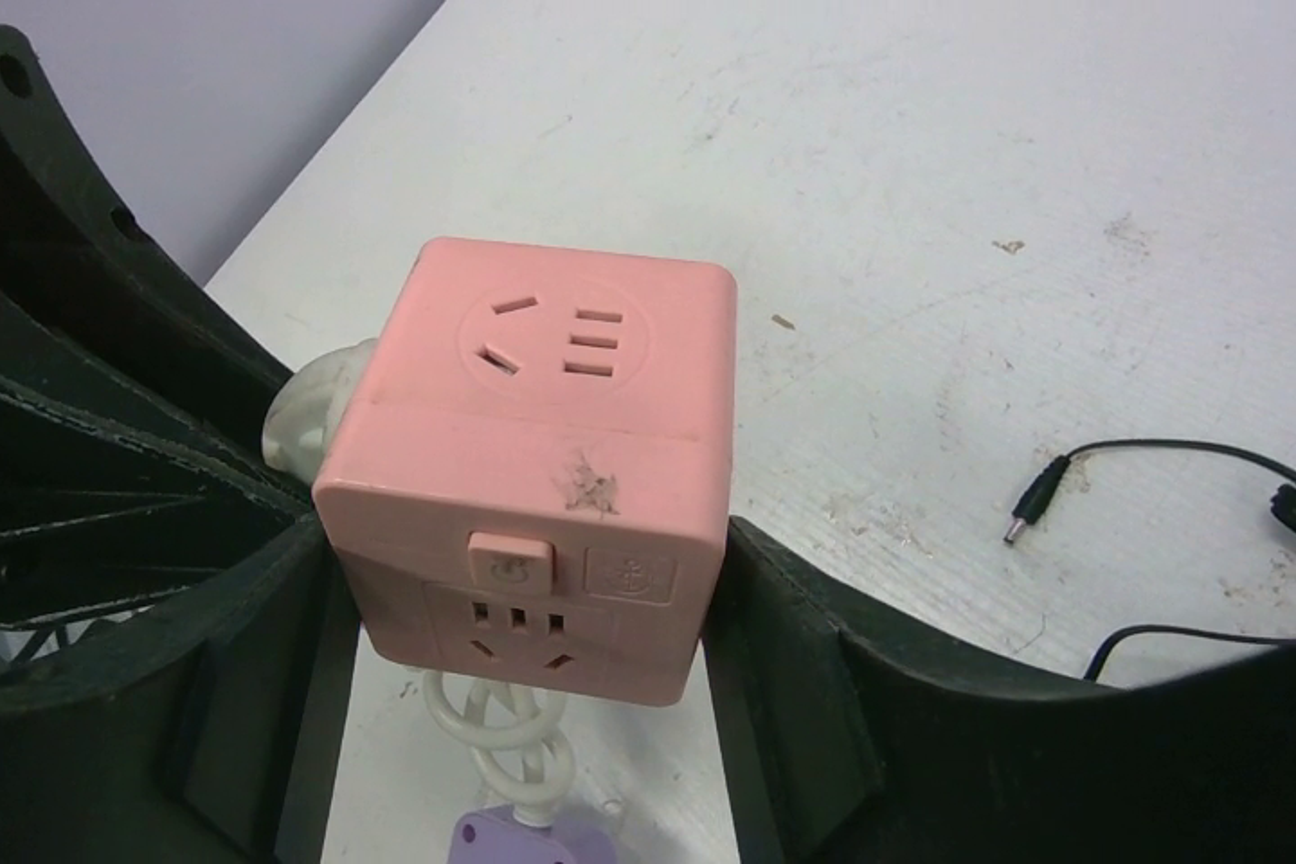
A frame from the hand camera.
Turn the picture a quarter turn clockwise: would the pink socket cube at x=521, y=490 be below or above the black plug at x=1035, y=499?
above
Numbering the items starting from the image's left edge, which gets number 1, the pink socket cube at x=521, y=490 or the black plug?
the pink socket cube
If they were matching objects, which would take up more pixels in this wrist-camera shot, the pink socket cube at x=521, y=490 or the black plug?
the pink socket cube
